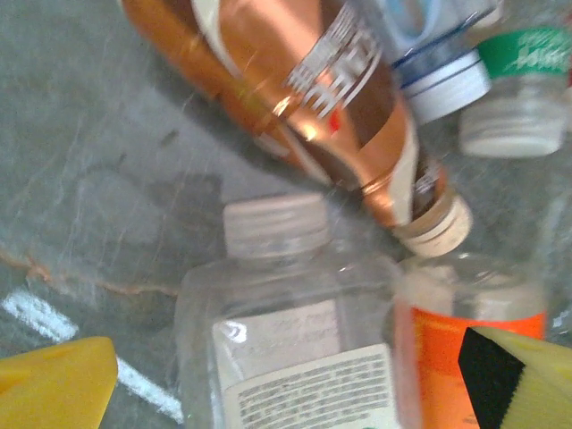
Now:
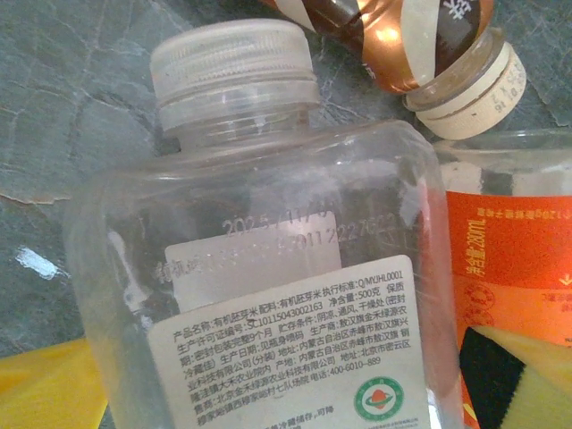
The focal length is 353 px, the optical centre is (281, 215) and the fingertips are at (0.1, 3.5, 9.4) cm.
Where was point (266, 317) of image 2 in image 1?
[294, 384]
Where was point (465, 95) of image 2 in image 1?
[431, 232]
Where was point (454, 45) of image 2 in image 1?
[421, 206]
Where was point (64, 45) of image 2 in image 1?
[162, 186]
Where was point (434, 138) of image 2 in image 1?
[411, 255]
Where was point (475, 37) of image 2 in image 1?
[436, 200]
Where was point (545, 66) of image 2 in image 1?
[489, 198]
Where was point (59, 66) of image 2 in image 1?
[156, 200]
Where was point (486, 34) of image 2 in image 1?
[443, 196]
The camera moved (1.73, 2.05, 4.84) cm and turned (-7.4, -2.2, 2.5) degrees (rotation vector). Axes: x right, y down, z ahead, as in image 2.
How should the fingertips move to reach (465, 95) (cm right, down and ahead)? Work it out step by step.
Match in image 1: (431, 232)
Lens distortion: small
With the camera's turn undone = (431, 232) rotated by (7.4, 2.2, -2.5) degrees = (447, 179)
Parallax in y = 179 - 95 = 84 px
Pixels from centre = 179 - 215 = -36 px
Depth = (focal length · move down - pixels from centre · move ahead) / parallax = (353 · 2.05 - (-36) · 4.84) / 84 = (723.65 - (-174.24)) / 84 = 897.89 / 84 = 10.7 cm
Right of the camera = (x - centre x) · depth / focal length = (465 - 281) · 10.7 / 353 = 5.6 cm
Down from the camera = (y - centre y) · depth / focal length = (95 - 215) · 10.7 / 353 = -3.6 cm
Offset = (right, down, depth) - fingertips = (5.6, -3.6, 10.7) - (0.1, 3.5, 9.4) = (5.5, -7.1, 1.3) cm
Between the fingers? no
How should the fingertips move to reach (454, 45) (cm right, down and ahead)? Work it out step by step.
Match in image 1: (421, 206)
Lens distortion: small
With the camera's turn undone = (421, 206) rotated by (7.4, 2.2, -2.5) degrees = (437, 153)
Parallax in y = 153 - 45 = 108 px
Pixels from centre = 153 - 215 = -62 px
Depth = (focal length · move down - pixels from centre · move ahead) / parallax = (353 · 2.05 - (-62) · 4.84) / 108 = (723.65 - (-300.08)) / 108 = 1023.73 / 108 = 9.5 cm
Right of the camera = (x - centre x) · depth / focal length = (454 - 281) · 9.5 / 353 = 4.7 cm
Down from the camera = (y - centre y) · depth / focal length = (45 - 215) · 9.5 / 353 = -4.6 cm
Offset = (right, down, depth) - fingertips = (4.7, -4.6, 9.5) - (0.1, 3.5, 9.4) = (4.6, -8.1, 0.1) cm
Between the fingers? no
